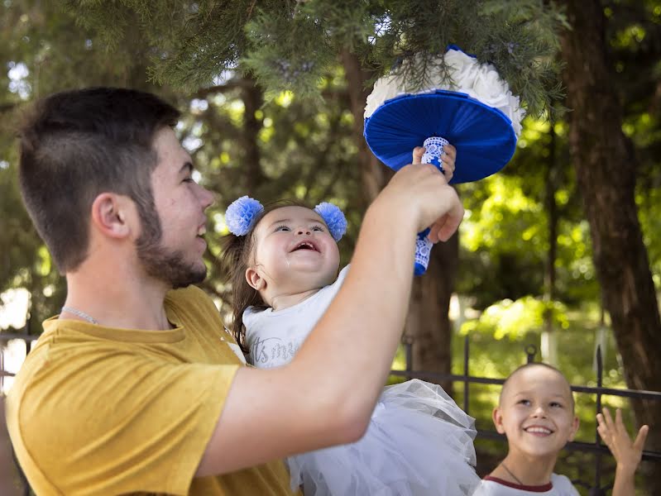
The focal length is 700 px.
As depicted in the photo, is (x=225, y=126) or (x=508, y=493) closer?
(x=508, y=493)

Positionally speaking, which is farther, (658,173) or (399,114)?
(658,173)

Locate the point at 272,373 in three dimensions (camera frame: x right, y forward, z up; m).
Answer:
(-0.10, 1.23, -0.22)

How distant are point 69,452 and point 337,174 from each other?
6.39m

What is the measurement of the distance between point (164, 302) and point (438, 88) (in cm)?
87

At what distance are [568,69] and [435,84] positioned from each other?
3646 mm

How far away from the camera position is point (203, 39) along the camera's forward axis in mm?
1903

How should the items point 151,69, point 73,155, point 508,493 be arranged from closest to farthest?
point 73,155, point 151,69, point 508,493

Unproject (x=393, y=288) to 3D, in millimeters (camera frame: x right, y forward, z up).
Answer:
(114, 1260, -73)

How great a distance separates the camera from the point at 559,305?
10.2 metres

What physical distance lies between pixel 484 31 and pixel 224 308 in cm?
506

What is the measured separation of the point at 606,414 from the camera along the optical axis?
9.31ft

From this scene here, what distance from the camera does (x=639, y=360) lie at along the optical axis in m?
4.61

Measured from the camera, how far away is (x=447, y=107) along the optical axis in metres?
1.56

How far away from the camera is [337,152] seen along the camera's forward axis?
25.5 ft

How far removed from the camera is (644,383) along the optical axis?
4582 mm

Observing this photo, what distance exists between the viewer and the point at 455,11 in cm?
151

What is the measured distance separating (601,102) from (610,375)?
8.08 metres

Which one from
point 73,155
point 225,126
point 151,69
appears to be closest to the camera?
point 73,155

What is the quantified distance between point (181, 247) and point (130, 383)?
0.36 m

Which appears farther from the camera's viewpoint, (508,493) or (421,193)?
(508,493)

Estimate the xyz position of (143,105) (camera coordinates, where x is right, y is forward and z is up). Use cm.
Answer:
(-42, 156, 32)

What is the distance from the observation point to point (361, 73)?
4898mm
